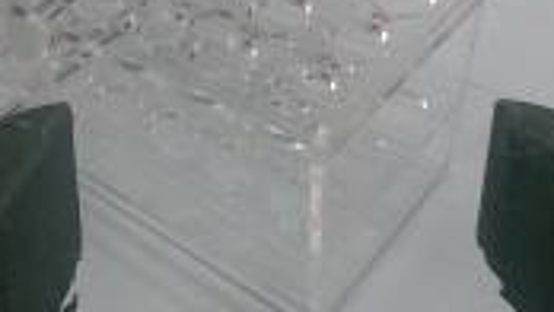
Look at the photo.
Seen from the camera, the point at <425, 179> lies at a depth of 23.3 cm.
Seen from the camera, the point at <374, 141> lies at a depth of 20.7 cm.
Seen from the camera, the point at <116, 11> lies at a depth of 19.1 cm.
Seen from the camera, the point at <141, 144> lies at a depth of 21.1 cm.
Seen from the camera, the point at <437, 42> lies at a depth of 17.6 cm.
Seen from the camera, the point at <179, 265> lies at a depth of 21.4 cm.
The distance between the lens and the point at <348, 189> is 19.3 cm.
